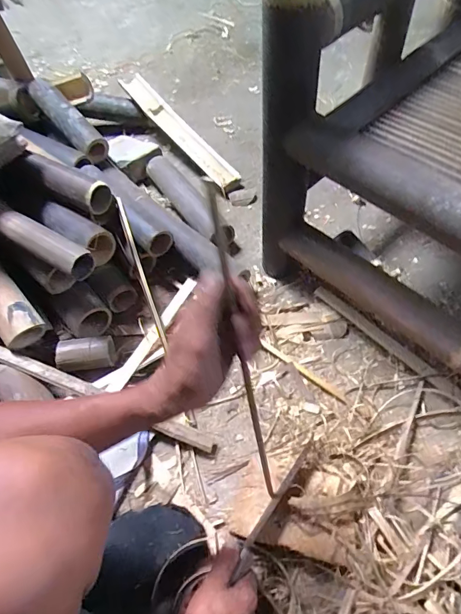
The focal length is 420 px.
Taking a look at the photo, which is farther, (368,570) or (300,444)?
(300,444)

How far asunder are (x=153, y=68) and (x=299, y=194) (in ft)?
2.876

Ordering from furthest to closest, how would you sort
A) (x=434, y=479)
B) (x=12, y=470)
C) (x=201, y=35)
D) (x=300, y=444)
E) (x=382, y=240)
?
(x=201, y=35) > (x=382, y=240) > (x=300, y=444) > (x=434, y=479) > (x=12, y=470)

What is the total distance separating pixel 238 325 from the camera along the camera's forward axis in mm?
390

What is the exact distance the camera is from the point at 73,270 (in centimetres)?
63.6

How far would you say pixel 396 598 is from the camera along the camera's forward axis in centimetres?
49.3

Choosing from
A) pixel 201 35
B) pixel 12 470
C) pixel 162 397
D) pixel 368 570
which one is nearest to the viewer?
pixel 12 470

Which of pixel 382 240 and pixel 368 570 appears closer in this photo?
pixel 368 570

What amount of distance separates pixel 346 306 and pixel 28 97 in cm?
87.1

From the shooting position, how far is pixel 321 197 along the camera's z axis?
3.222 feet

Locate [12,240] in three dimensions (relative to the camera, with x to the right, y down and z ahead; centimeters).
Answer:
(-35.9, -11.0, 68.4)

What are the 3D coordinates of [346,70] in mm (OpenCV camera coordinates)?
(368, -748, 1327)

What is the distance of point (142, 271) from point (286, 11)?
49.4cm

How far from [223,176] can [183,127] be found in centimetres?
17.9

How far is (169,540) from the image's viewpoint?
0.574 metres

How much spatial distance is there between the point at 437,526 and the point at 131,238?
26.61 inches

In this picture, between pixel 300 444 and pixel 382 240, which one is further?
pixel 382 240

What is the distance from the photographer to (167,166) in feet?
3.379

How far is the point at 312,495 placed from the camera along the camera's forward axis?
1.886 ft

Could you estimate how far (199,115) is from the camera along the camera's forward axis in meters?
1.246

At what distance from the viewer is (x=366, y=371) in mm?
731

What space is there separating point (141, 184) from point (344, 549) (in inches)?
34.11

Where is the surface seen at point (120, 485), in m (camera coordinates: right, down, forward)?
(-0.159, 0.258, 0.598)
